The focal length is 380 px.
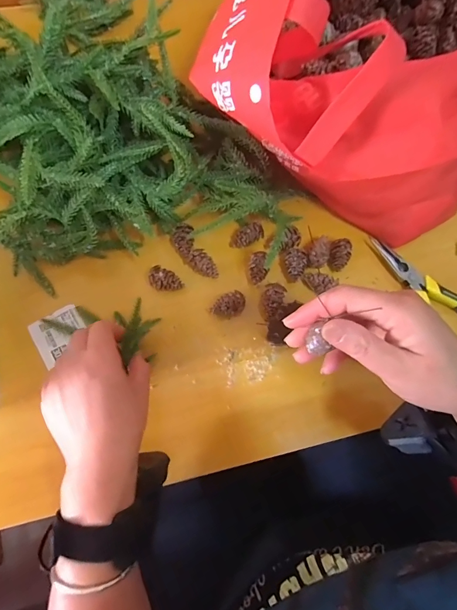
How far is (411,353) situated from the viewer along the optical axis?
0.740 ft

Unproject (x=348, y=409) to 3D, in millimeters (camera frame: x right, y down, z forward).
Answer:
(119, 104, 377)

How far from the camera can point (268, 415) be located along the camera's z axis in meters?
0.371

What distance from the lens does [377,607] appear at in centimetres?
20.1

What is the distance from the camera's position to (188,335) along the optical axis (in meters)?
0.386

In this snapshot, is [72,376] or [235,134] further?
[235,134]

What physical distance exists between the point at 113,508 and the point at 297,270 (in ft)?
0.874

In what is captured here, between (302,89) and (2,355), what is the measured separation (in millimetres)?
355

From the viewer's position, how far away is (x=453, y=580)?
7.95 inches

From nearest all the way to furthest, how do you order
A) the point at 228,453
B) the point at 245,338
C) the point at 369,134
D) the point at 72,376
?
1. the point at 72,376
2. the point at 369,134
3. the point at 228,453
4. the point at 245,338

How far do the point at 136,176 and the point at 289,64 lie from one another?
0.565 feet

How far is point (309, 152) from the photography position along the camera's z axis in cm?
30.1

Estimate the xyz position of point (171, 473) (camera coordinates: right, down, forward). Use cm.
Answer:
(-4.9, 14.4, 32.8)

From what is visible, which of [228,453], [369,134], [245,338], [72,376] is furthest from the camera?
[245,338]

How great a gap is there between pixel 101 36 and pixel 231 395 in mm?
472

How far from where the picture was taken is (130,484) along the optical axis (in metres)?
0.262

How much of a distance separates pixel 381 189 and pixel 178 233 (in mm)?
210

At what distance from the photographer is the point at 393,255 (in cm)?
41.5

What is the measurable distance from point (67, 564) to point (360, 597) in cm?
17.9

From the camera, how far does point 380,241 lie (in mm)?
419

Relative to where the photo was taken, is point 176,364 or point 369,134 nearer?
point 369,134

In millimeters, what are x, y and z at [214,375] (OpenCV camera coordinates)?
(-14, 69, 374)
